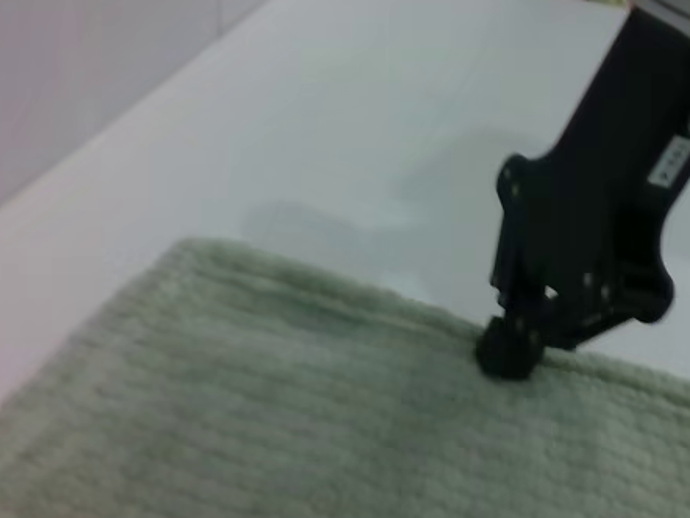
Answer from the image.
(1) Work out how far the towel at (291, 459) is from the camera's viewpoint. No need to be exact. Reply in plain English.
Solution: The z-distance from the camera to the towel at (291, 459) is 329 millimeters.
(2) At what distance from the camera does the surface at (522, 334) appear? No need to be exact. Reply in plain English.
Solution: From where the picture was taken, the surface at (522, 334) is about 333 millimeters away.
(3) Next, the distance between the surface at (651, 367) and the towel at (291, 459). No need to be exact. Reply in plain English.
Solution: distance from the surface at (651, 367) to the towel at (291, 459) is roughly 151 millimeters
